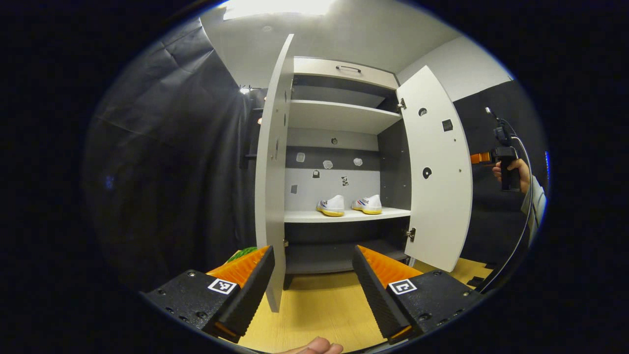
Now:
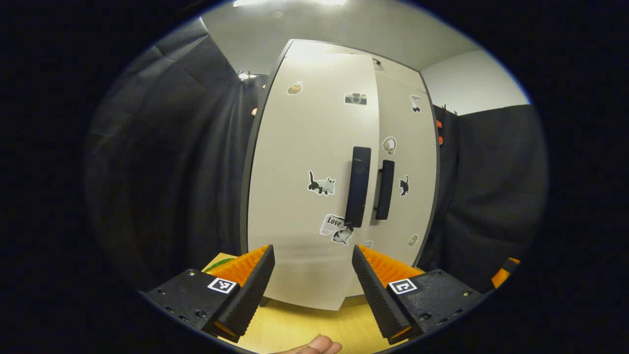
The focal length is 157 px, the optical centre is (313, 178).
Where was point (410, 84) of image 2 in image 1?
[388, 85]
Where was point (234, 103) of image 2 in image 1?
[240, 114]
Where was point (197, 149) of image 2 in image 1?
[213, 154]
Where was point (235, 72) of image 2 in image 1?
[237, 86]
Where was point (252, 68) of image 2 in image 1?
[252, 82]
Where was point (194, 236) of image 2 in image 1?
[212, 234]
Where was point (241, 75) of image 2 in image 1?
[242, 89]
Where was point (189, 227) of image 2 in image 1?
[207, 225]
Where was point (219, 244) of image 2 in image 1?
[236, 243]
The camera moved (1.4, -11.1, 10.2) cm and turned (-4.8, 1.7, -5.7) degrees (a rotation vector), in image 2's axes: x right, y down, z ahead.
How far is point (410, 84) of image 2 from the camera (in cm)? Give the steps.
In image 1: (388, 85)
Lens distortion: too large to triangulate
Estimated depth ≈ 37.8 cm
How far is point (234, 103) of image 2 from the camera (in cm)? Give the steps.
In image 1: (240, 114)
Lens distortion: too large to triangulate
Estimated depth ≈ 86.9 cm
